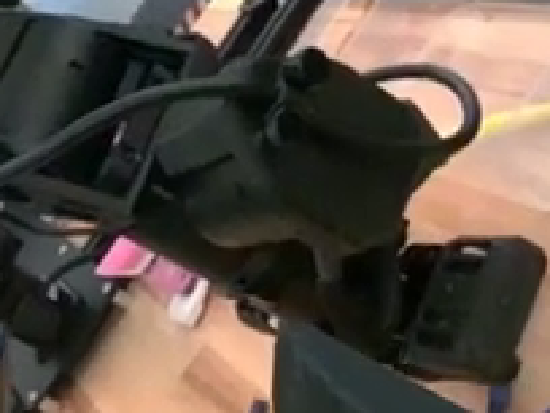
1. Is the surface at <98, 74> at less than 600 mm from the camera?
Yes
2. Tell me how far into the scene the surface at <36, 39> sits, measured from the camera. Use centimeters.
32.9
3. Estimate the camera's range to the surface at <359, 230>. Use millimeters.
302
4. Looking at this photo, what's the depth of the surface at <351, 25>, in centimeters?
70.3
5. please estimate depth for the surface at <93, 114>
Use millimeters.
308
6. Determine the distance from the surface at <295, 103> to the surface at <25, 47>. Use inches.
4.4
